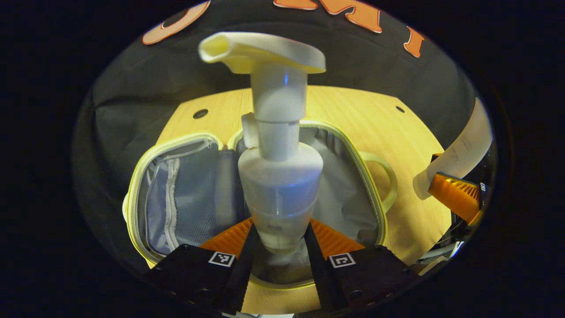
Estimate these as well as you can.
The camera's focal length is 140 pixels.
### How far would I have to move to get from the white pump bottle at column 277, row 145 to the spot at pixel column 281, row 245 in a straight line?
11.3 cm.

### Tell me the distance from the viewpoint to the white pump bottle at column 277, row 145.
7.4 cm.

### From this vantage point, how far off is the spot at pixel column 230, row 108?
41.7 cm.

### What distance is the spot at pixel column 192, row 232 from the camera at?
17.2 cm.

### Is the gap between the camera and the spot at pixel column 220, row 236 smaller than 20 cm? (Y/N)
Y.

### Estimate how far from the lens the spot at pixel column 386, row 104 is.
46.9 cm.

